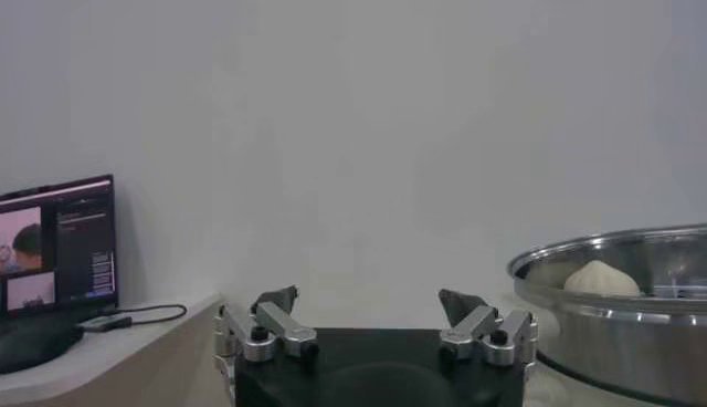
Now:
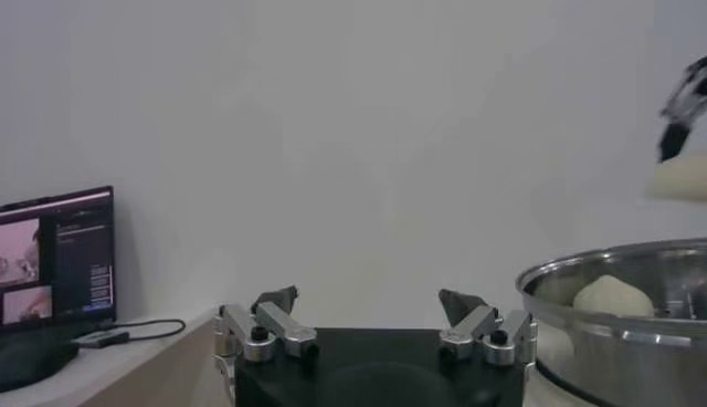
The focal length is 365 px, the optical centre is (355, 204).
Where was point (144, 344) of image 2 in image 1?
[146, 328]
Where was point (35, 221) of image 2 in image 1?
[37, 210]
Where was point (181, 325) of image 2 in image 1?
[183, 310]
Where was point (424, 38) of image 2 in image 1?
[421, 27]
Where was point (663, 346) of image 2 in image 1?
[644, 324]
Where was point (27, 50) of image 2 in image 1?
[23, 38]
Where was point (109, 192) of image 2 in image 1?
[110, 181]
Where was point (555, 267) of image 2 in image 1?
[546, 253]
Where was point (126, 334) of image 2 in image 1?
[129, 319]
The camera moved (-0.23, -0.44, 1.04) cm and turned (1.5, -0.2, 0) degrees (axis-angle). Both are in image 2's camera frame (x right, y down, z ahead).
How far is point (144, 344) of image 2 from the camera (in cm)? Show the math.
Same point in image 1: (146, 328)
Lens distortion: small
Corrected for the turn = (146, 328) rotated by (-1.5, 0.2, 0) degrees = (146, 338)
Parallax in y = 338 − 344 = -6 px, too small to triangulate
Depth by eye ≈ 48.8 cm
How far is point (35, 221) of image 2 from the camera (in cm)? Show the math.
Same point in image 1: (37, 210)
Lens distortion: small
Corrected for the turn = (37, 210) rotated by (-1.5, 0.2, 0) degrees = (39, 220)
Parallax in x = 39 − 35 = 4 px, too small to triangulate
Depth by eye ≈ 68.9 cm
